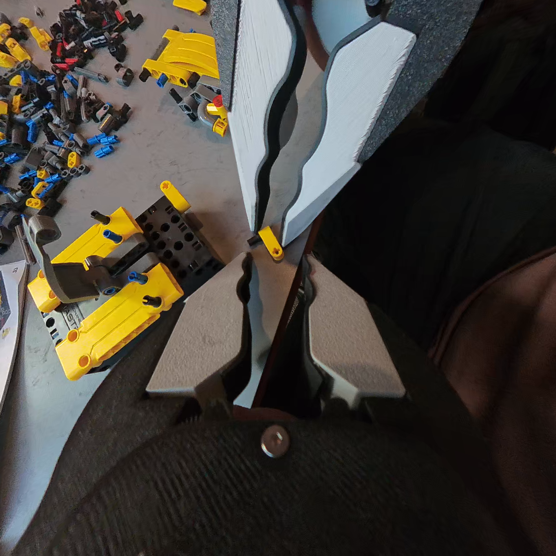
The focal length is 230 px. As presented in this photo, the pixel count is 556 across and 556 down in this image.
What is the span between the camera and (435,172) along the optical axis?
0.737 ft

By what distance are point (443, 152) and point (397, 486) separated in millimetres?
281

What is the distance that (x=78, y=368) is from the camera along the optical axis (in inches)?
4.79

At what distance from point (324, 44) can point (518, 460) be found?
226 millimetres

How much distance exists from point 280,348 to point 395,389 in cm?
9.2

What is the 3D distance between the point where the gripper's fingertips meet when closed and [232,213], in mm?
46

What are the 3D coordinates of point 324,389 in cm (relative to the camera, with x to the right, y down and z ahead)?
(1.4, 3.4, 7.0)

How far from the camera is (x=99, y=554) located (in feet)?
0.120

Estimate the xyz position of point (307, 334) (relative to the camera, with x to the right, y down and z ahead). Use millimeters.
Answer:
(10, 20, 80)

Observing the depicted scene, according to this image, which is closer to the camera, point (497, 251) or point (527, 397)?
point (527, 397)

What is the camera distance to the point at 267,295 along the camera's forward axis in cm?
14.7

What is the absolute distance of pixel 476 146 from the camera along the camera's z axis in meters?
0.218

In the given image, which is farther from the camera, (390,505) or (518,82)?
(518,82)

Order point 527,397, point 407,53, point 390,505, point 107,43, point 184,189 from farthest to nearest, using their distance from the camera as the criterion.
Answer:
point 107,43, point 184,189, point 527,397, point 407,53, point 390,505

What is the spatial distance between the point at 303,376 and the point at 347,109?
14.0cm

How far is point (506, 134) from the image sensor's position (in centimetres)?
55.3

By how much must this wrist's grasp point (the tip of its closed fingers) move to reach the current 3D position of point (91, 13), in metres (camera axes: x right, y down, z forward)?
(-0.183, -0.245, 0.077)

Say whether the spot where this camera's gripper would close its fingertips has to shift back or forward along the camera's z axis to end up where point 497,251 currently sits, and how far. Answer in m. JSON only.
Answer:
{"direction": "forward", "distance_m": 0.049}

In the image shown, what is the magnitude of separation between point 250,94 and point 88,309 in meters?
0.146

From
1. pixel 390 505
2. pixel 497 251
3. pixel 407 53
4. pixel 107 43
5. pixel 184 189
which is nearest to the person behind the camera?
pixel 390 505

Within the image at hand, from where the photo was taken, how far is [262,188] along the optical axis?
130 millimetres

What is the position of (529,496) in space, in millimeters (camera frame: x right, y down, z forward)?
(120, 104, 111)

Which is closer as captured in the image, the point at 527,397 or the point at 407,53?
the point at 407,53

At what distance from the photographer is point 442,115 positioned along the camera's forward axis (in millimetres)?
592

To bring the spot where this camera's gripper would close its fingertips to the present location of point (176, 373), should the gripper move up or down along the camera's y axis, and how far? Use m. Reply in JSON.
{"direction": "down", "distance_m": 0.043}

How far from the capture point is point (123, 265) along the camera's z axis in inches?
5.42

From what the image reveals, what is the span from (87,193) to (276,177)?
0.158 meters
